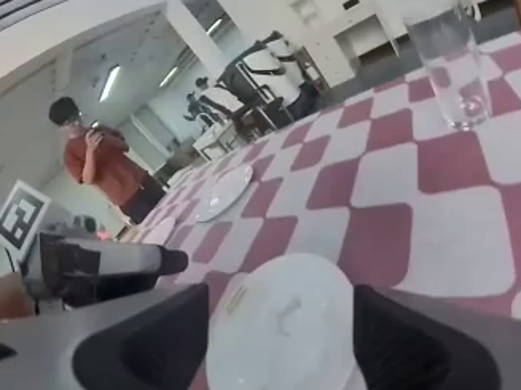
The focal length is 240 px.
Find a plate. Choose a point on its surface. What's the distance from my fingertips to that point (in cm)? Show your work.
Where the fingertips would meet: pixel (264, 282), depth ~ 10.7 cm
Plate: pixel (228, 188), depth ~ 50.1 cm
Ahead = object depth - fingertip depth = 50.1 - 10.7 = 39.4 cm
Right of the fingertips ~ -10.1 cm
Down from the fingertips ~ -1.3 cm
Distance = sqrt(ahead**2 + right**2 + down**2) = sqrt(39.4**2 + (-10.1)**2 + (-1.3)**2) = 40.7 cm
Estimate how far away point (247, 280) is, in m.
0.242
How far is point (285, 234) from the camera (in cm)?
28.2
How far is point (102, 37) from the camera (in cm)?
268.6
